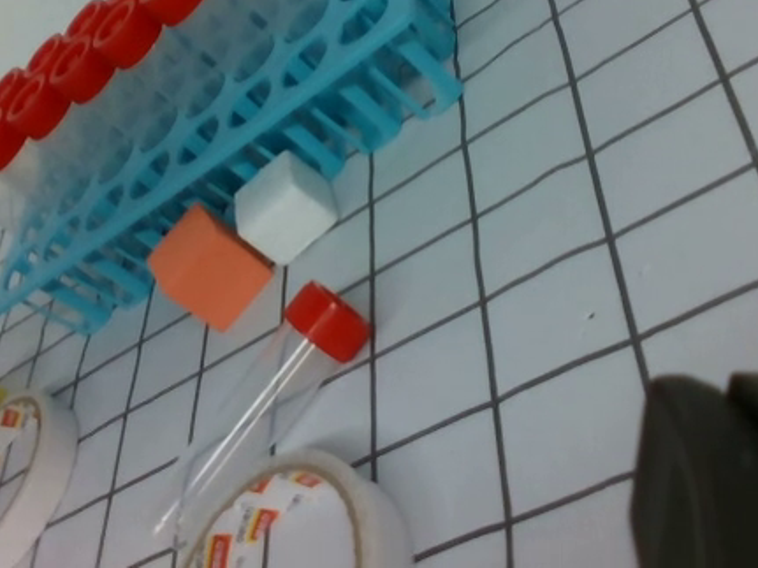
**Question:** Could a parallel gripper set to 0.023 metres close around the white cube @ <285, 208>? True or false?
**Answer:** False

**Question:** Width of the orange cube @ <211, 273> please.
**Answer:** 0.047 metres

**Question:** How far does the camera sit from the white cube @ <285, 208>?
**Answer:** 0.441 metres

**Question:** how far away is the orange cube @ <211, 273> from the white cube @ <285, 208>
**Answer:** 0.043 metres

